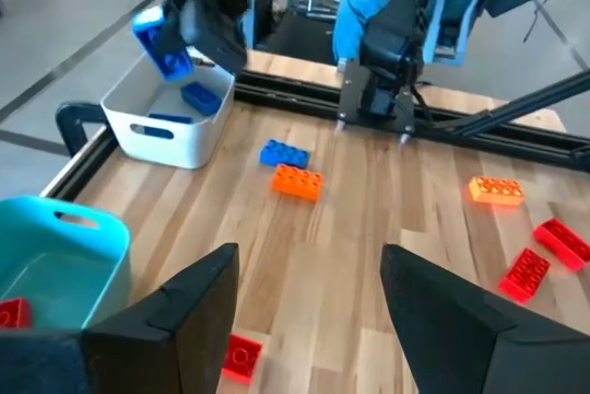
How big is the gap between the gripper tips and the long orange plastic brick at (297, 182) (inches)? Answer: 14 in
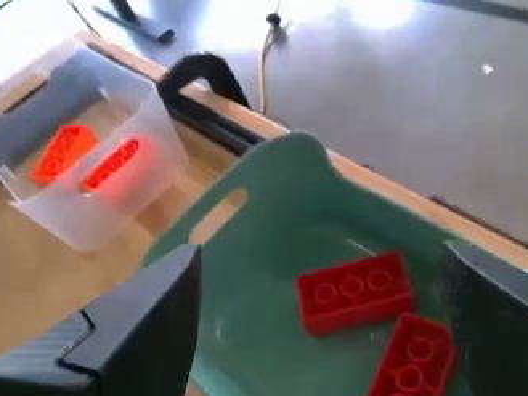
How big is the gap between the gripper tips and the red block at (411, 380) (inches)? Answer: 8 in
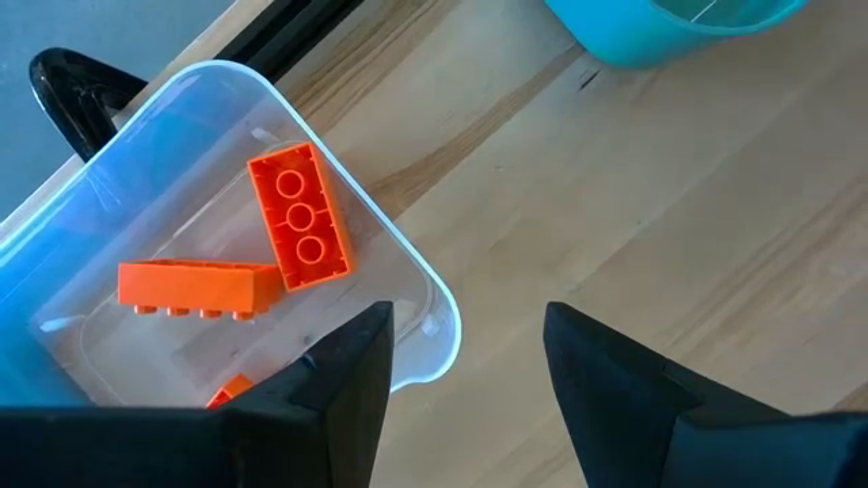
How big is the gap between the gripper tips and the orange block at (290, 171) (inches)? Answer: 5 in
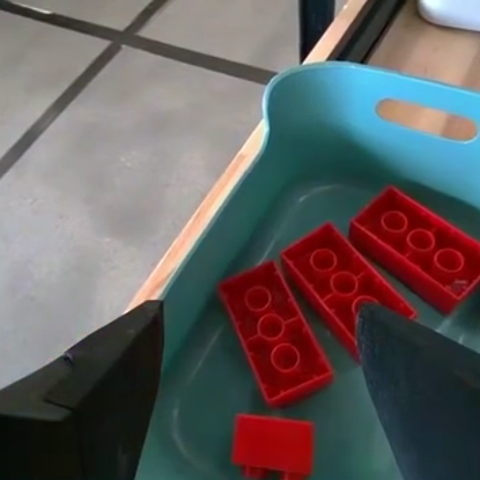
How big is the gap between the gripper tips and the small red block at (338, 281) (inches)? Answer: 4 in
